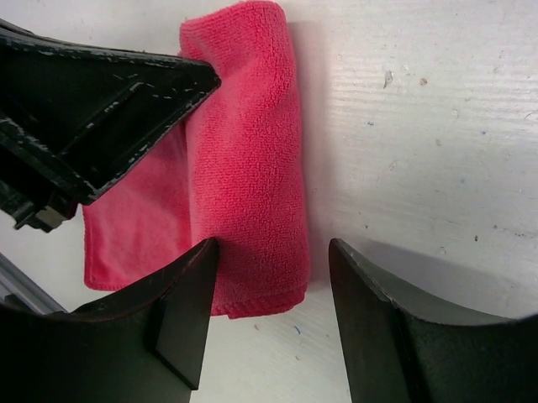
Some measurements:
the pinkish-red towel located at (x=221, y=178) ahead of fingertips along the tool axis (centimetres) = 2.6
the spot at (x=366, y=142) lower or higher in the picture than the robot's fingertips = higher
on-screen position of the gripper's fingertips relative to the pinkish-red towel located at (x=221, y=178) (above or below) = below
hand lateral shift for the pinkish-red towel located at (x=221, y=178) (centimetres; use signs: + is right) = -2.4
